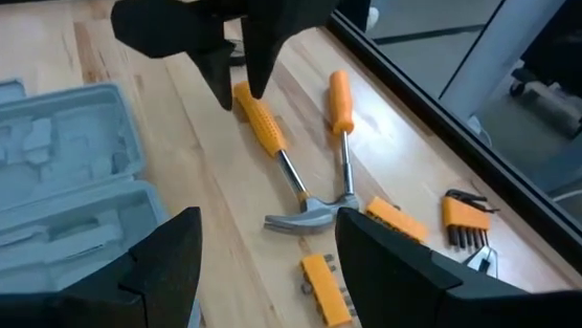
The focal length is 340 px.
Tell me the sideways offset of the matt grey plastic tool case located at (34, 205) relative to the end effector.
=> 166 millimetres left
What's the camera's distance to the orange handle located at (262, 121)?
=> 333 millimetres
How far from the tips of my gripper is the hammer?
=> 160 millimetres
How much more forward travel do the fingers need to be level with the matt grey plastic tool case?
=> 126 millimetres
